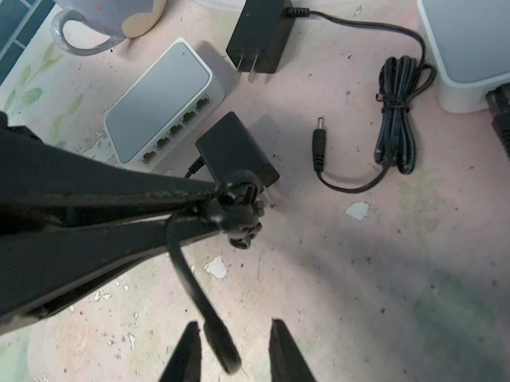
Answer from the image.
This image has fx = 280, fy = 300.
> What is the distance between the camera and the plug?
2.7 inches
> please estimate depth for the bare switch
9.1 inches
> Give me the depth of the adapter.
7.1 inches
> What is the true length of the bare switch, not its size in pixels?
4.1 inches
